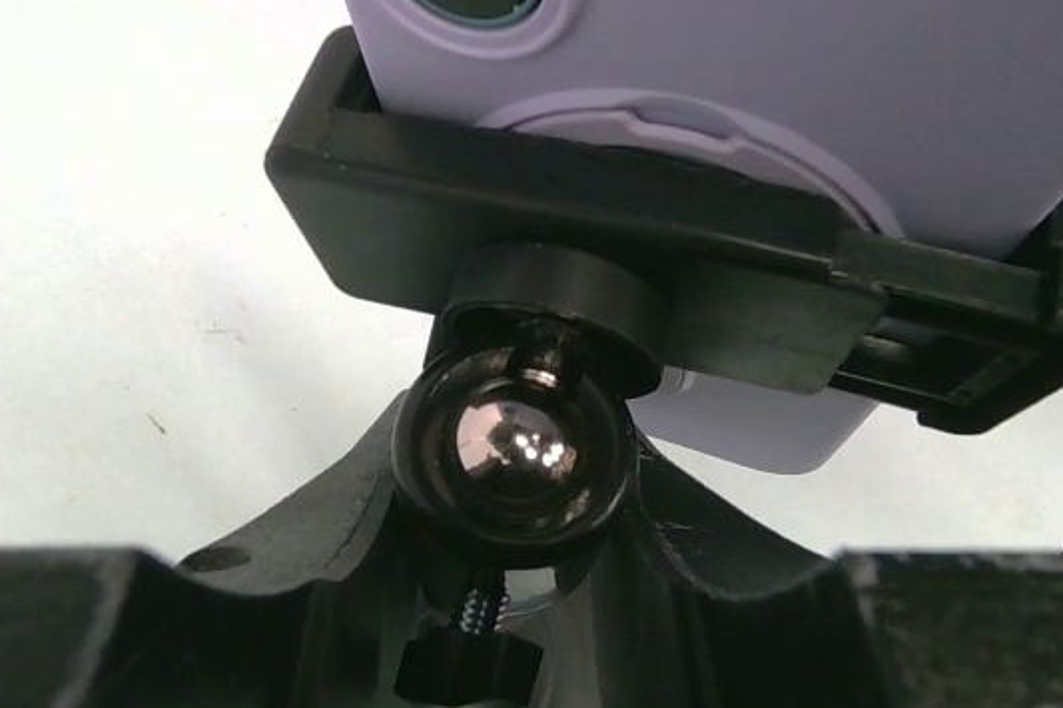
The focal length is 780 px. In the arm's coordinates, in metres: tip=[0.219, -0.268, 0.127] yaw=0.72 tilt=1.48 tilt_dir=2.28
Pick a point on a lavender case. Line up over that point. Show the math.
Lavender case: pixel (874, 4)
Where the gripper would land: (509, 382)
Gap right in the picture ~ 0.023 m
Gap up in the picture ~ -0.009 m (as if seen from straight overhead; perspective puts the point's pixel above the landing spot)
Picture right, in the arm's axes = (cos(yaw), sin(yaw)) = (cos(0.72), sin(0.72)) = (0.752, 0.659)
Picture up, in the arm's axes = (-sin(yaw), cos(yaw)) = (-0.659, 0.752)
Move = gap right * picture right + gap up * picture up = 0.023 * (0.752, 0.659) + (-0.009) * (-0.659, 0.752) = (0.023, 0.008) m
Target = tip + move = (0.219, -0.268) + (0.023, 0.008) = (0.242, -0.260) m
Distance to move = sqrt(0.023**2 + 0.008**2) = 0.024 m
Lined up before moving (within 0.02 m)? 0.024 >= 0.02, so no
